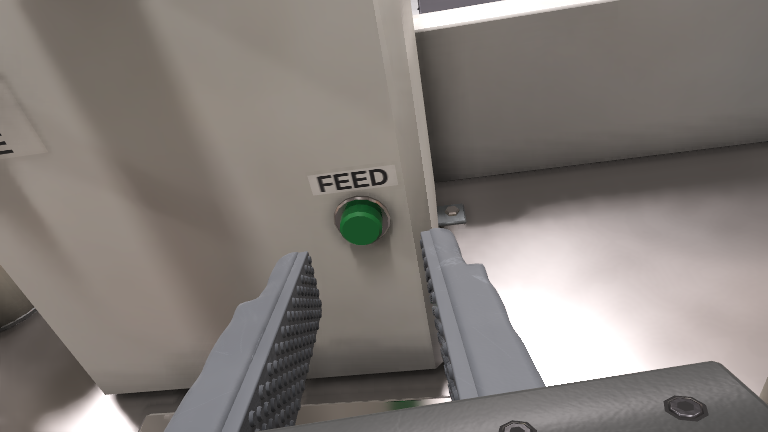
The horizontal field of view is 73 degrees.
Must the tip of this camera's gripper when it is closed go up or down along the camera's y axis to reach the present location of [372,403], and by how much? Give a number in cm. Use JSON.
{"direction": "down", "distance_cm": 8.1}

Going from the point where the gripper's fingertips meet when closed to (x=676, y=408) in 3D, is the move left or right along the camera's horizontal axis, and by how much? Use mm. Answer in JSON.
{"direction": "right", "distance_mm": 41}

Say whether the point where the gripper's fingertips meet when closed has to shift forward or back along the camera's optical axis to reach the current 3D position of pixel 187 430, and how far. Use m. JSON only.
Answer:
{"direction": "back", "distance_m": 0.091}

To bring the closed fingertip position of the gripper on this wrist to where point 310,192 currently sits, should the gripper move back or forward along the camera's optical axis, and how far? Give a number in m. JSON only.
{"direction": "forward", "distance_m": 0.079}

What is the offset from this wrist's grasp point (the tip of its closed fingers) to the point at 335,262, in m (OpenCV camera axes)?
(-0.022, 0.006, 0.107)

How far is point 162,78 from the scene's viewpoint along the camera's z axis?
23.0 cm

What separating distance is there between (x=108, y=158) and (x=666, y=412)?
0.262 meters

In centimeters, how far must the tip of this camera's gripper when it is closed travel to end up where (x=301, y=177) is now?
9.1

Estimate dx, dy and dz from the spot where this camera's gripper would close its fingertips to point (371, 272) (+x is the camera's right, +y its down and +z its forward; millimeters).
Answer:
(-2, 12, 111)

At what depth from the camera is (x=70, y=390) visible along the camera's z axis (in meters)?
0.397

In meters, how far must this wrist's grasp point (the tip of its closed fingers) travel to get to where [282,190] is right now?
0.098

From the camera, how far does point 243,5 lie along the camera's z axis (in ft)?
0.690

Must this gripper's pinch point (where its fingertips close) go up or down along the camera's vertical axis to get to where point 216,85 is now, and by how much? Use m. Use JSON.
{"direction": "up", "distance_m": 0.078}

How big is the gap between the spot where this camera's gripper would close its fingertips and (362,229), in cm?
8.0

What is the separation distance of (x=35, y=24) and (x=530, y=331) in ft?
1.101

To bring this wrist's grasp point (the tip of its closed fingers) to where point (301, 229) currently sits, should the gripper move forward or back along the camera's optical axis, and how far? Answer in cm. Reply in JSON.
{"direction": "forward", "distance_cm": 9.4}

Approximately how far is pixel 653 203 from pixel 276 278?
1.329ft

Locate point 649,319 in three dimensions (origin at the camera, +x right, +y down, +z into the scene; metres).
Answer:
(0.185, 0.072, 0.360)

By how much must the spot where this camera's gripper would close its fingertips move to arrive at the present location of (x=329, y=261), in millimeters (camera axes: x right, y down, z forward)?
(-26, 6, 107)

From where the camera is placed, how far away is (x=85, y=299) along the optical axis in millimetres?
316
